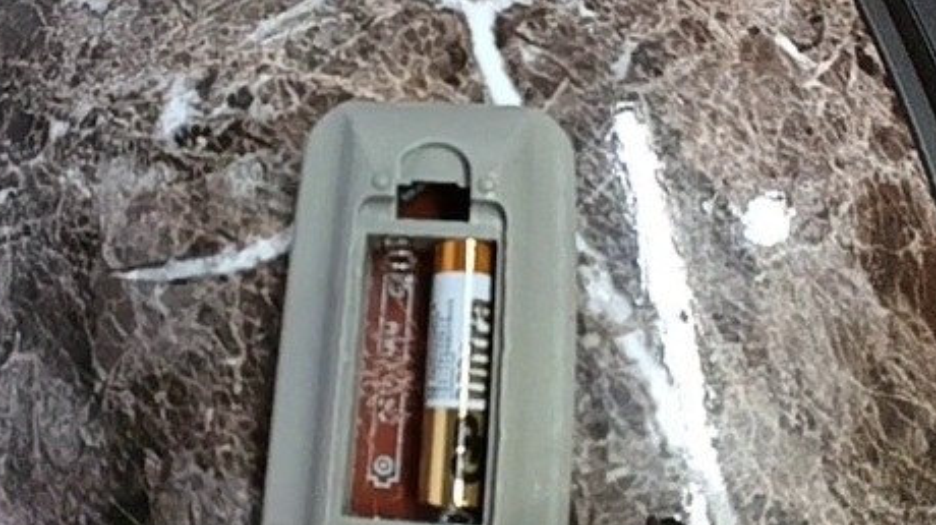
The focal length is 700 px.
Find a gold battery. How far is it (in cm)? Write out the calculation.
Position in the image: (460, 326)
Edge pixels: (450, 519), (466, 239)
Apparent span = √((466 - 450)² + (519 - 239)²) = 280 px
Actual span ≈ 4.4 cm
Distance = focal length · actual span / apparent span = 700 · 4.4 / 280 = 11.0 cm
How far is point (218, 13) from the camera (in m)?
0.159
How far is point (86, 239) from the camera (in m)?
0.140
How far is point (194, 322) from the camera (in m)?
0.131
